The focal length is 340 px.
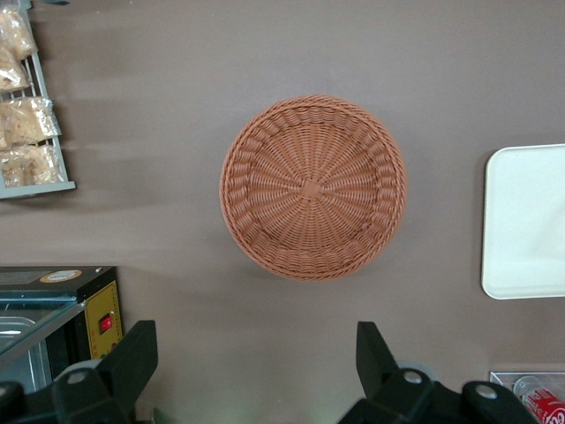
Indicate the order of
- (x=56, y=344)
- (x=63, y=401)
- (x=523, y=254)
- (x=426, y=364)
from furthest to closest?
(x=426, y=364) → (x=523, y=254) → (x=56, y=344) → (x=63, y=401)

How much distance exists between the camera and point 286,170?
1.892 feet

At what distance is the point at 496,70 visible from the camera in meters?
0.545

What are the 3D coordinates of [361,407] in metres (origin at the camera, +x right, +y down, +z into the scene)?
(0.019, 0.047, 0.084)

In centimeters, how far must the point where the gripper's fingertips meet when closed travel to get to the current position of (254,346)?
52.6

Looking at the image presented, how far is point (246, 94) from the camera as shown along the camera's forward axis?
56.9cm

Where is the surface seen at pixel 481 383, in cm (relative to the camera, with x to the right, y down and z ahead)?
(5.7, 4.9, 9.9)

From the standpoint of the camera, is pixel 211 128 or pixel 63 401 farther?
pixel 211 128

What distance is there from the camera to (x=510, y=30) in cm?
53.4

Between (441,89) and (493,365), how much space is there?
1.668 feet

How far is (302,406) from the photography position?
668 millimetres

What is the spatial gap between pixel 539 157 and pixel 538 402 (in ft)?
1.414

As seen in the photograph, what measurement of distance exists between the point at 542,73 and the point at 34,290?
2.840ft

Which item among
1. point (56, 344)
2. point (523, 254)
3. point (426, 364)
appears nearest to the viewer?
point (56, 344)

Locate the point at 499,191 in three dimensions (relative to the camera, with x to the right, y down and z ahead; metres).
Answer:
(0.363, -0.043, 0.577)

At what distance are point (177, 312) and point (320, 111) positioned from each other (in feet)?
1.457

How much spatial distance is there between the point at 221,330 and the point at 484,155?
56.1cm

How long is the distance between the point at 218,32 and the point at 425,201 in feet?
1.461

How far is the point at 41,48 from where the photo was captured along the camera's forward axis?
0.570 m

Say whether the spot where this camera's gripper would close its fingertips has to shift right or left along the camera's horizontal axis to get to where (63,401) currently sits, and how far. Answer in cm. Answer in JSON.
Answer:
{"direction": "left", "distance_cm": 4.9}

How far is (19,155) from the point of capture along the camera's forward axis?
546 mm

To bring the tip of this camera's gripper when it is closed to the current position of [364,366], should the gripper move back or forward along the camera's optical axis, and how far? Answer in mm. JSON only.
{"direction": "back", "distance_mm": 31}

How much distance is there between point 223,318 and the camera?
2.109 ft

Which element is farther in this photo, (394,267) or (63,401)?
(394,267)

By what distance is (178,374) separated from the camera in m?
0.668

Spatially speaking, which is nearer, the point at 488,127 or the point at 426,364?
the point at 488,127

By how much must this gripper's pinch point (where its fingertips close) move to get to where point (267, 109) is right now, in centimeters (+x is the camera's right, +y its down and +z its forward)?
(-1.3, -21.4, 35.2)
